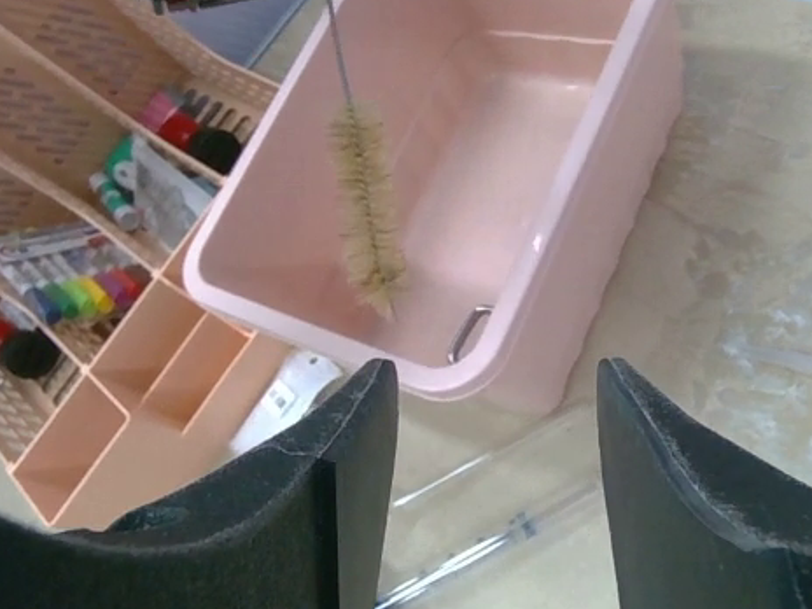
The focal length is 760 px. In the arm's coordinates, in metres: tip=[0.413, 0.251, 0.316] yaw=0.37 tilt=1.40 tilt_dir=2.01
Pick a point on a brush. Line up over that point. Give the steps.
Brush: at (357, 146)
Going straight down, the gripper lands at: (720, 574)
Offset right in the image ≈ -0.096 m
Offset up in the image ≈ 0.147 m
Image right, in the arm's axes = (cos(yaw), sin(yaw)) = (cos(0.37), sin(0.37)) = (0.932, 0.362)
Image up, in the arm's axes = (-sin(yaw), cos(yaw)) = (-0.362, 0.932)
Move = offset right × image right + offset up × image up = -0.096 × (0.932, 0.362) + 0.147 × (-0.362, 0.932) = (-0.143, 0.102) m
Target = tip + move = (0.413, 0.251) + (-0.143, 0.102) = (0.270, 0.353) m
Distance to move = √((-0.143)² + 0.102²) = 0.176 m
Lined up before the move (within 0.02 m)? 0.176 ≥ 0.02, so no
